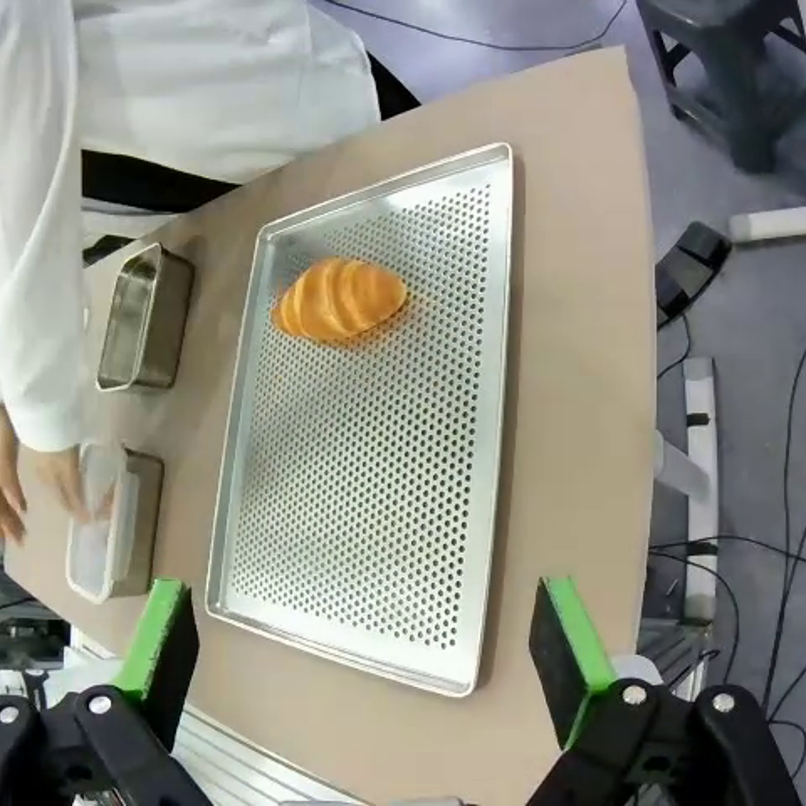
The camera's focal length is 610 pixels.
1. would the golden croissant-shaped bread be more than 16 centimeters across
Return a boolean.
False
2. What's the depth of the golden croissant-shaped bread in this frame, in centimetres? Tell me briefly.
It's 47.7 centimeters away.
